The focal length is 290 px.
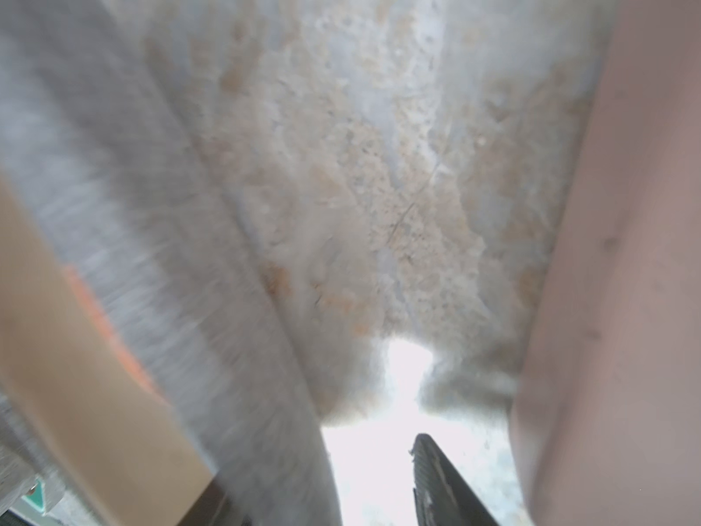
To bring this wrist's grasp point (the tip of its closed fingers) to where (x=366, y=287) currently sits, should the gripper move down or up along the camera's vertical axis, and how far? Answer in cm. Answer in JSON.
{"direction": "up", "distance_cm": 4.6}

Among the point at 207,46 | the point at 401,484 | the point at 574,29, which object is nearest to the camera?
the point at 574,29

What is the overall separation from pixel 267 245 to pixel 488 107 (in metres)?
0.08

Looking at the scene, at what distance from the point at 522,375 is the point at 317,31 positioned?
109 mm

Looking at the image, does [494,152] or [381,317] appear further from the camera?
[381,317]

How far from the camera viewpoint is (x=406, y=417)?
4.45 inches

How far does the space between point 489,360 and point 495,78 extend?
0.07m

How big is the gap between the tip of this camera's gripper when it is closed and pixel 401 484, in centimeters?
5.5

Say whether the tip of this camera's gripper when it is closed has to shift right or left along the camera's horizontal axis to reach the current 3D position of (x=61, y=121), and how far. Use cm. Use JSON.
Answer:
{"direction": "left", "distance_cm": 4.9}

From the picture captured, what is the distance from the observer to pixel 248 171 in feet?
0.32

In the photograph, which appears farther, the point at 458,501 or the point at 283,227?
the point at 283,227

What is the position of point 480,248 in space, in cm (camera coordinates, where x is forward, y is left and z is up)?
(8.4, -3.6, 0.3)

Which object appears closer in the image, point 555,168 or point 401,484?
point 555,168

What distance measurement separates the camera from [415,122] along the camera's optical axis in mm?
79

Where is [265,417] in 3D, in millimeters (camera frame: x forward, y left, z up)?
(68, 20, -34)

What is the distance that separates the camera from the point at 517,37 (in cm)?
6.8

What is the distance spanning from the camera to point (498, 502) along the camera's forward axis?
0.370 ft

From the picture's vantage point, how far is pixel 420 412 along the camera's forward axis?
11.0 cm

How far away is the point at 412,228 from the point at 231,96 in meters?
0.07

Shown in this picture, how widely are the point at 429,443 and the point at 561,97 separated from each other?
3.44 inches

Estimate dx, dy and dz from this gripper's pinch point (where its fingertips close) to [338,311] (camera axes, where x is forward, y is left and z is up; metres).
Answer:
(0.013, 0.001, 0.037)

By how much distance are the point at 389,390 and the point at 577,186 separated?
8.3cm

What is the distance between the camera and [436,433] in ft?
0.36

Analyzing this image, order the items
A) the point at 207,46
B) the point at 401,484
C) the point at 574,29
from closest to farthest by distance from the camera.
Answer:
the point at 574,29 < the point at 207,46 < the point at 401,484

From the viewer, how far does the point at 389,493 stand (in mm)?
130

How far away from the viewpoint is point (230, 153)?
0.320 feet

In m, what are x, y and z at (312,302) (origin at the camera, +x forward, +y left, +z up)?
(0.109, 0.015, -0.014)
